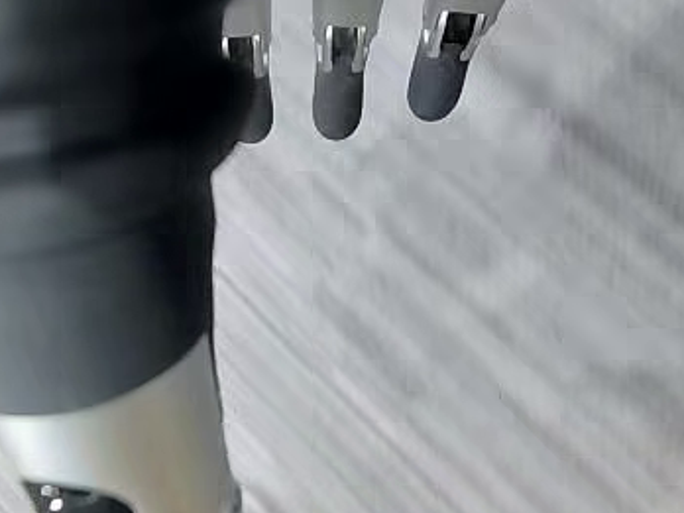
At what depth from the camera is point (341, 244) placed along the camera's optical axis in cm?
69.4

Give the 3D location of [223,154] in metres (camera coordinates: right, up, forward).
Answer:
(-0.014, 0.012, 0.071)

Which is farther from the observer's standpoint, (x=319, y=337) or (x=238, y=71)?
(x=319, y=337)

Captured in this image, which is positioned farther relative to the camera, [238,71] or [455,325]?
[455,325]

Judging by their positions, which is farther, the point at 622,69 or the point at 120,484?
the point at 622,69

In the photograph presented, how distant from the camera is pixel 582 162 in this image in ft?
1.815

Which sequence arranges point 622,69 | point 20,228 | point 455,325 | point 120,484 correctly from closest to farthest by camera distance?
1. point 20,228
2. point 120,484
3. point 622,69
4. point 455,325

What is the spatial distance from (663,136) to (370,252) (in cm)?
30.3

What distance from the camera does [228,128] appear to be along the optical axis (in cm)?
6.9

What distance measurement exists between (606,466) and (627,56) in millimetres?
404

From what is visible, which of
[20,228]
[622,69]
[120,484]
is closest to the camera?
[20,228]

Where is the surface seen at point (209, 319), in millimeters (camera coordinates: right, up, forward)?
(-19, -9, 83)

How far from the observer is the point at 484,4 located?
13.0cm

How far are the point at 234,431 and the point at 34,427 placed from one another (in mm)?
867

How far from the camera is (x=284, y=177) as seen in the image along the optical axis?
27.43 inches

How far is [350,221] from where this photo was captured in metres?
0.677

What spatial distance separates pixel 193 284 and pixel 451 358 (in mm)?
628

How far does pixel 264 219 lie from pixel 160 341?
2.188 ft

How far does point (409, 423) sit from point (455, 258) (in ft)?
0.751

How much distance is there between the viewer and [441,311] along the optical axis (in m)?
0.664

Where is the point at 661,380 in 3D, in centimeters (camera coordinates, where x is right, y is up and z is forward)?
(29.9, -11.5, 59.0)

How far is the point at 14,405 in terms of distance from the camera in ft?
0.231

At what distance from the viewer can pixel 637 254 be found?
56.3 cm
